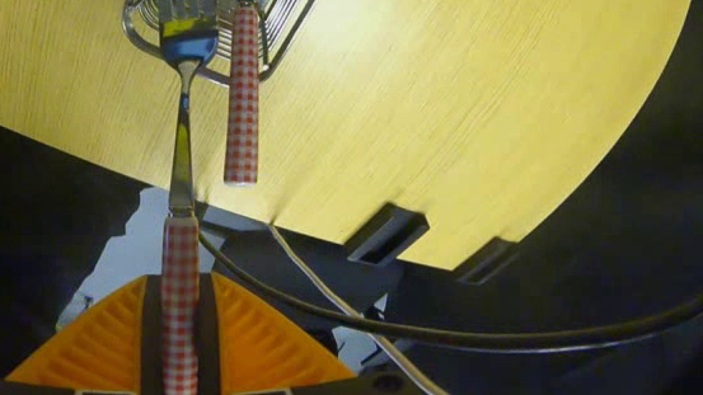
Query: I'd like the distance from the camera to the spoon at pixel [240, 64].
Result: 6.1 in
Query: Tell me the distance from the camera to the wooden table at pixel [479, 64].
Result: 11.9 in
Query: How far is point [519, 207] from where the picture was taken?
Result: 17.3 in
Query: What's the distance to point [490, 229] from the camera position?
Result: 18.0 in
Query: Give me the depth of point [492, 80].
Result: 12.4 in
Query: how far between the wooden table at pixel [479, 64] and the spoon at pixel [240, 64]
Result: 8.4 in
